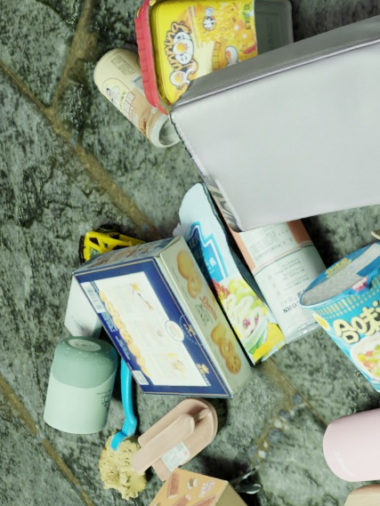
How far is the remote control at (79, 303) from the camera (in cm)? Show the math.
Edges: (70, 283), (99, 334)
Real size across the view ~ 7.8 cm
Size in the image = sqrt((99 - 70)**2 + (334 - 283)**2) = 59 px
Focal length ~ 820 px
Distance = focal length * real size / size in the image = 820 * 7.8 / 59 = 108.4 cm
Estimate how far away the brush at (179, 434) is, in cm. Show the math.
Edges: (136, 472), (213, 407)
Real size across the view ~ 12.2 cm
Size in the image = sqrt((213 - 136)**2 + (472 - 407)**2) = 101 px
Distance = focal length * real size / size in the image = 820 * 12.2 / 101 = 99.0 cm
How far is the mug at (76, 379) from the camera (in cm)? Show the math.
Edges: (91, 336), (70, 433)
Real size across the view ~ 12.9 cm
Size in the image = sqrt((91 - 70)**2 + (433 - 336)**2) = 99 px
Distance = focal length * real size / size in the image = 820 * 12.9 / 99 = 106.8 cm
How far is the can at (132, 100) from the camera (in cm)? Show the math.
Edges: (109, 50), (160, 147)
Real size across the view ~ 12.0 cm
Size in the image = sqrt((160 - 109)**2 + (147 - 50)**2) = 110 px
Distance = focal length * real size / size in the image = 820 * 12.0 / 110 = 89.5 cm
